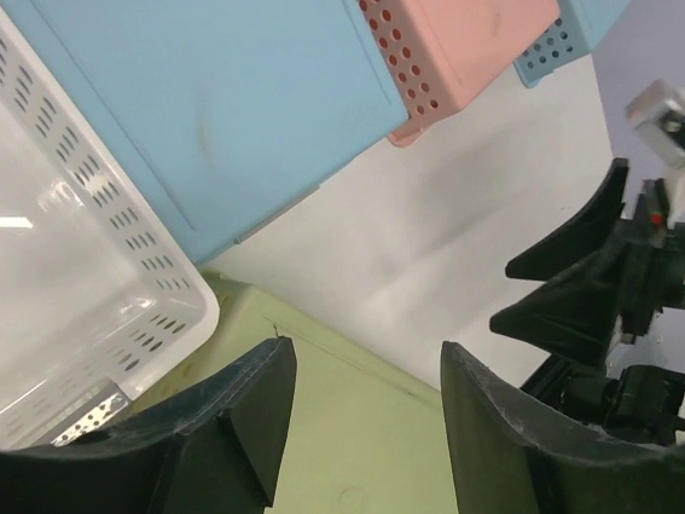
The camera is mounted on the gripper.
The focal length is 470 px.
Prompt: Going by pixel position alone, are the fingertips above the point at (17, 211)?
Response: No

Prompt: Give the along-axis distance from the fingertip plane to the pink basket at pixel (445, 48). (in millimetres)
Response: Roughly 293 millimetres

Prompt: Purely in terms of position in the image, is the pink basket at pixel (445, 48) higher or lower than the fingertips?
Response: Higher

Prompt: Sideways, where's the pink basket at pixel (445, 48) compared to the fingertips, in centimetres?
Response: Right 4.8 centimetres

